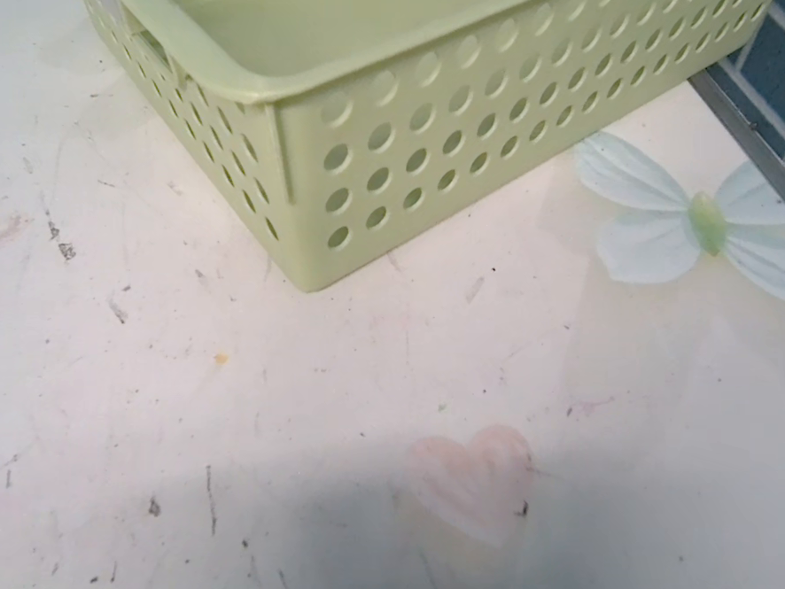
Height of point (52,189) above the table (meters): 0.000
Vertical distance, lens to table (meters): 0.169
